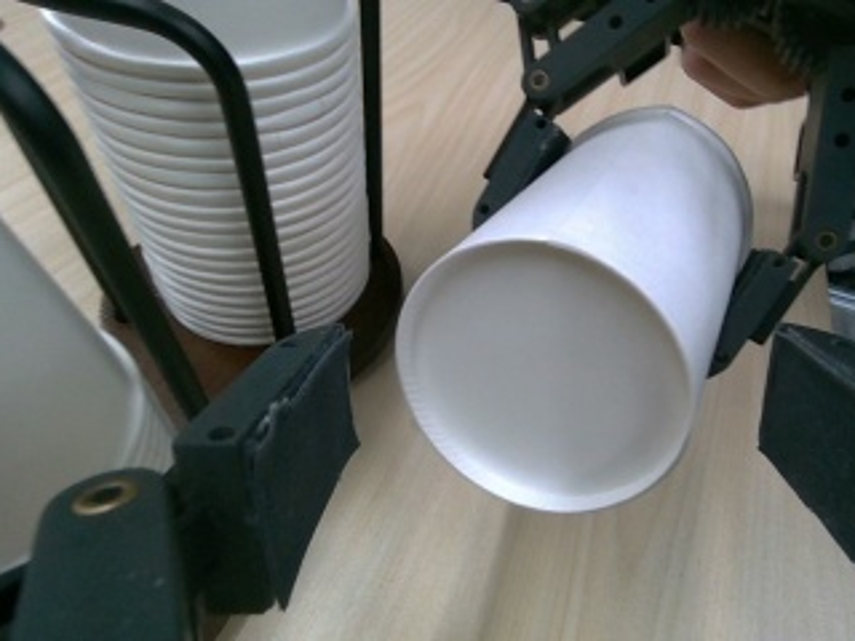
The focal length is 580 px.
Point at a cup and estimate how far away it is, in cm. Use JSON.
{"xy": [565, 313], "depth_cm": 9.4}
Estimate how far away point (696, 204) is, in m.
0.119
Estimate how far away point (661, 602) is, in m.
0.171
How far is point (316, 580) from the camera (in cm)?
16.4
